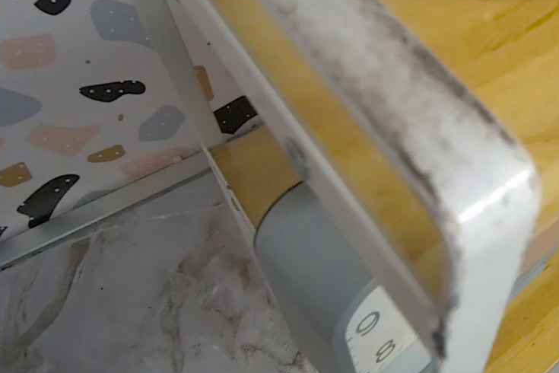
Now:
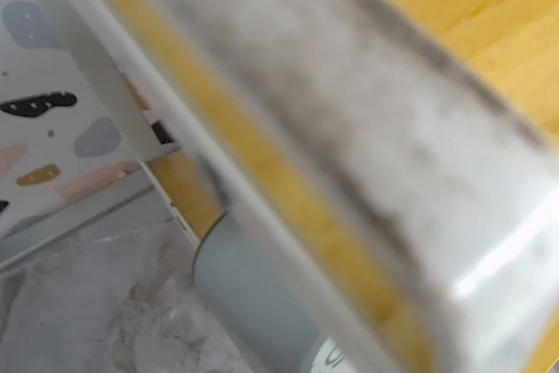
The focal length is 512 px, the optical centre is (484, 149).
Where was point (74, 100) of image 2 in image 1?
[143, 89]
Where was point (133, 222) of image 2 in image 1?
[185, 203]
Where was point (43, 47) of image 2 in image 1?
[122, 40]
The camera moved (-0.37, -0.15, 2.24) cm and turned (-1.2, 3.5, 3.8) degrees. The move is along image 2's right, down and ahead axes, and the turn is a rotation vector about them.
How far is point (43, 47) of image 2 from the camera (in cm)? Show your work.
Same point in image 1: (122, 40)
Lens distortion: small, but non-square pixels can throw off triangulation
Estimated depth ≈ 34.5 cm
